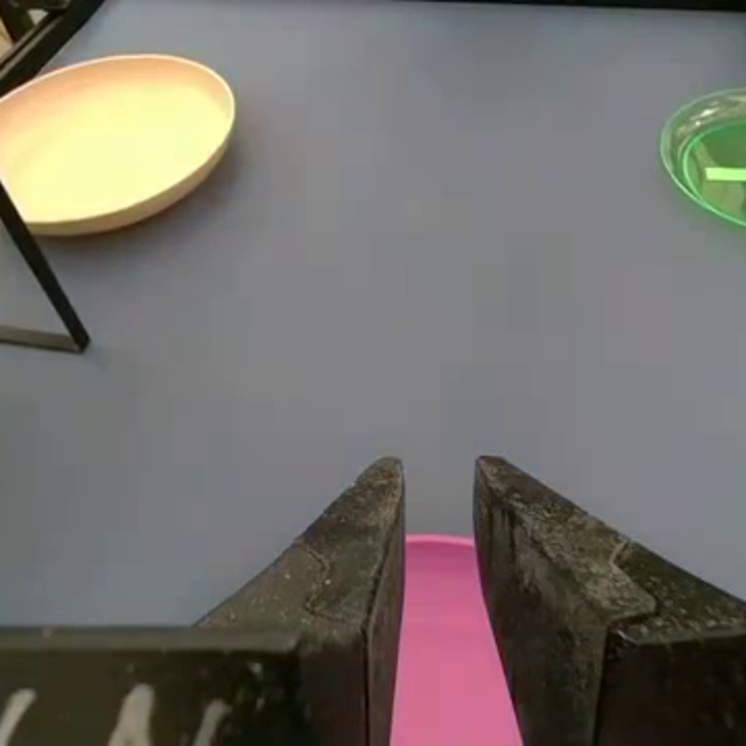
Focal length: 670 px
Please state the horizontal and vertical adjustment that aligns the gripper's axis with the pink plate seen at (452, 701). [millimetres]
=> 18 millimetres to the right; 149 millimetres down
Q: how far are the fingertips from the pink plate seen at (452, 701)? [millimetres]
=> 182 millimetres
